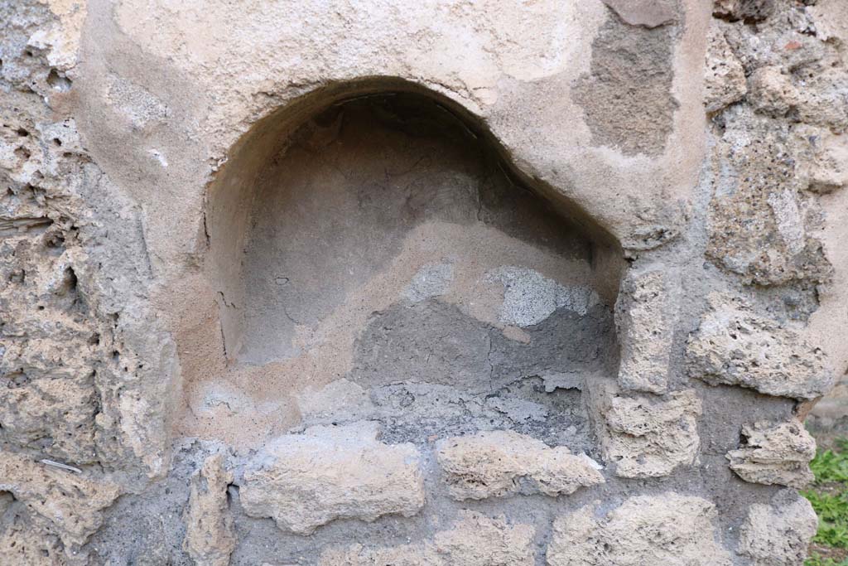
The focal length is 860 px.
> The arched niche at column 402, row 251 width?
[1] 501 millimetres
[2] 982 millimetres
[1]
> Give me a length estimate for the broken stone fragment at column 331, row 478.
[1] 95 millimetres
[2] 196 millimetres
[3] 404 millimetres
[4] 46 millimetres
[2]
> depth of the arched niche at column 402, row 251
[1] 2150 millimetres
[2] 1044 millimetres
[2]
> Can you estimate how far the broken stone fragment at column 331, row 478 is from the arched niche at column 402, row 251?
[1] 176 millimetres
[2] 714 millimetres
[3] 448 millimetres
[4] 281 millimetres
[4]
